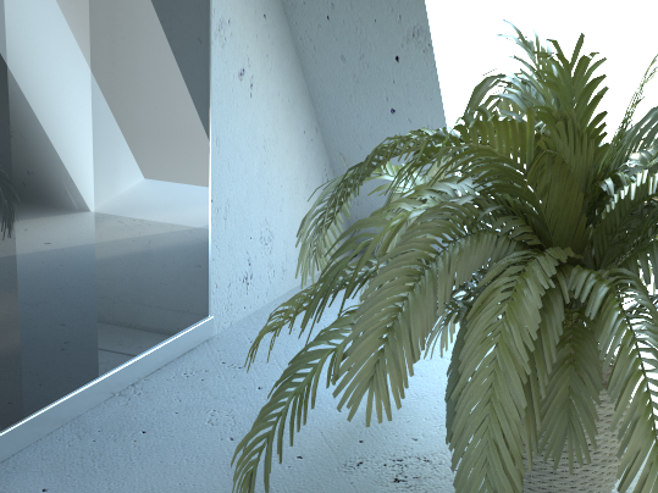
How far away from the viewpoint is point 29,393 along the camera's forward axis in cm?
222

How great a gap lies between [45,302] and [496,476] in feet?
3.51

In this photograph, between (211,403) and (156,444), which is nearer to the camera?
(156,444)

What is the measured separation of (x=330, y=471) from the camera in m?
2.15

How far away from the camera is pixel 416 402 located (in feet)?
8.20

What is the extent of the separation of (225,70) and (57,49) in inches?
26.2

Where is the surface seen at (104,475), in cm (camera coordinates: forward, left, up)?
(212, 43, -44)

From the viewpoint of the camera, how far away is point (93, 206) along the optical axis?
2330 millimetres

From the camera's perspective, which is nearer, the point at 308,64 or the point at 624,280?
the point at 624,280

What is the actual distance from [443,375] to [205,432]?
656 mm

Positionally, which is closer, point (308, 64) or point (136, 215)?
point (136, 215)

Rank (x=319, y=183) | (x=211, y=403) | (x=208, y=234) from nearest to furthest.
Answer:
1. (x=211, y=403)
2. (x=208, y=234)
3. (x=319, y=183)

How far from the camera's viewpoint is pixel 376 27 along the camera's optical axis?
2.94m

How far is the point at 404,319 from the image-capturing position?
165cm

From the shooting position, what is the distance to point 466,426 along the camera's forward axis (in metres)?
1.59

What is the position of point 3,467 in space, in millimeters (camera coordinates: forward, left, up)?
(2136, 625, -428)

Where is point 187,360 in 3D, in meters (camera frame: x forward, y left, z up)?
(2.72, 0.35, -0.28)

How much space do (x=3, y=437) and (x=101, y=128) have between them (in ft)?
2.16

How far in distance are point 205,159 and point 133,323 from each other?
467mm

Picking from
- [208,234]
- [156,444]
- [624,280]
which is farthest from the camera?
[208,234]

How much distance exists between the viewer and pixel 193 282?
2.76m

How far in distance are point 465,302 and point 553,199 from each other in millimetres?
232

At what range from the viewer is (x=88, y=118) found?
228 cm
